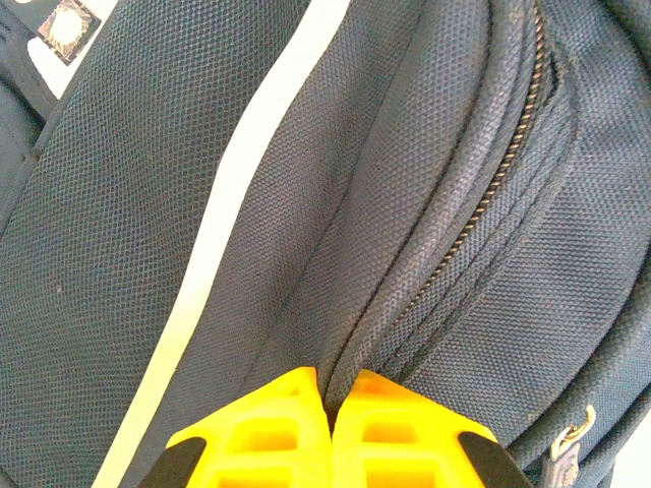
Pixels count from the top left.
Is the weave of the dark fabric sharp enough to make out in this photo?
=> Yes, the woven texture of the dark fabric is clear enough to see.
Tell me how far it is between the point at pixel (491, 189) and the spot at pixel (480, 210). Report lengths in centimeters. Reply in plain English.
=> I'd say 0.4 centimetres.
Give me the range from the camera to the point at pixel (491, 189). Report lengths in centimeters. Reply in plain English.
=> Somewhere near 7.4 centimetres.
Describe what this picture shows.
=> A close-up of a dark fabric bag with a pale stripe and a zipper, with two yellow gripper fingers at a fold of its material.
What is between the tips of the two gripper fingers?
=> A fold of dark fabric
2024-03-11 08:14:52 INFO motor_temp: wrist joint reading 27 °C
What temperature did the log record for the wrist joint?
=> The log recorded 27 °C for the wrist joint.
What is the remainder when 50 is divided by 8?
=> The remainder is 2.
